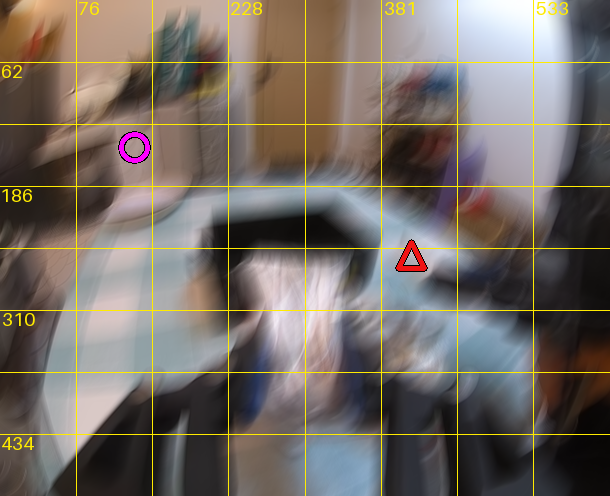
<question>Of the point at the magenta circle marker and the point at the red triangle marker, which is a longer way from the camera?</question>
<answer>The point at the magenta circle marker sits farther back.</answer>
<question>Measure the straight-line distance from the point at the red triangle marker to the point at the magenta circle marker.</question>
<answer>Best guess: 195.0 centimeters.</answer>
